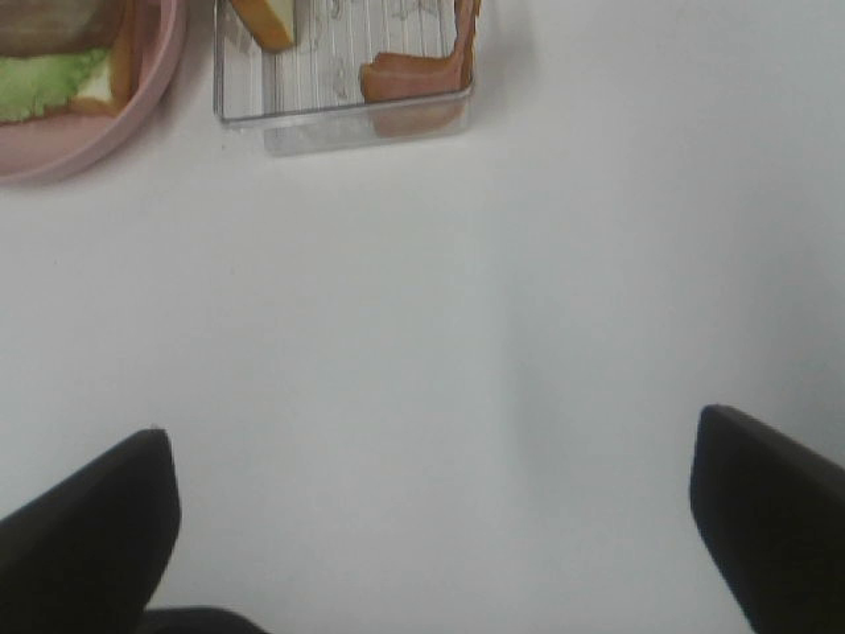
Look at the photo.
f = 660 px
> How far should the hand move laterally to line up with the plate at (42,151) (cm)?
Left 21.3 cm.
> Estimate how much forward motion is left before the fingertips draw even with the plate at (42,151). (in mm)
~293 mm.
